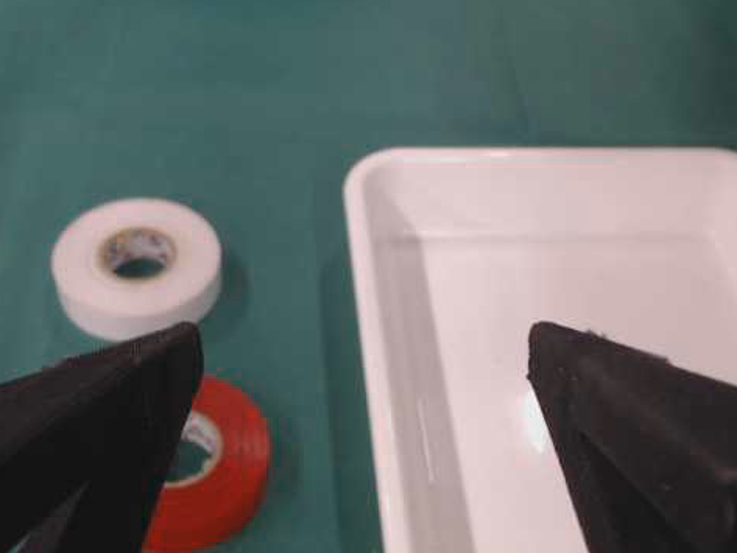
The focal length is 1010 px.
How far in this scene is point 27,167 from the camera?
0.526m

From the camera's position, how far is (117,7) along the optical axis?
2.079 ft

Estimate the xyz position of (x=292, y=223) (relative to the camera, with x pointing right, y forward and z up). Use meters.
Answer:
(-0.039, 0.514, 0.027)

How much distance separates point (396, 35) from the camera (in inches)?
25.11

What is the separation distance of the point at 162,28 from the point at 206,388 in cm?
29.1

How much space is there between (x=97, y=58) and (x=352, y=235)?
23.1cm

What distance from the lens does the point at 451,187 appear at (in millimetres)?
500

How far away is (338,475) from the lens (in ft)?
1.352

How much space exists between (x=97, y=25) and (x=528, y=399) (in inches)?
14.05

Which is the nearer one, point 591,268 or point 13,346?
point 13,346

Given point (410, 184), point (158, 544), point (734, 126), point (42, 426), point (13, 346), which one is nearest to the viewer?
point (42, 426)

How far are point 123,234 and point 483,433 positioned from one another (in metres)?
0.190

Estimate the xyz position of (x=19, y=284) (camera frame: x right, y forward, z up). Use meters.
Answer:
(-0.161, 0.471, -0.004)

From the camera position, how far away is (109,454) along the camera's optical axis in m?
0.120

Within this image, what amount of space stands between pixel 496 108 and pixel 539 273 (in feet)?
0.442

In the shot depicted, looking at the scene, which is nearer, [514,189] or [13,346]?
[13,346]

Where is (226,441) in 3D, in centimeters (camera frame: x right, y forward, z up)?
(-5.6, 39.8, -6.5)

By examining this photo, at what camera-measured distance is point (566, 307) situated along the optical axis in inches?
19.19

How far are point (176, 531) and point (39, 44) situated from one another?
34.7 centimetres

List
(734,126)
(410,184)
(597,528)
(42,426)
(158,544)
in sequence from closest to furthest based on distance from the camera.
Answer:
(42,426) → (597,528) → (158,544) → (410,184) → (734,126)

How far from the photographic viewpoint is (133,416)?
12.5 cm

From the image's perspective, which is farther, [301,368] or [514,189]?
[514,189]

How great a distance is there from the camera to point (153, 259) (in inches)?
19.10
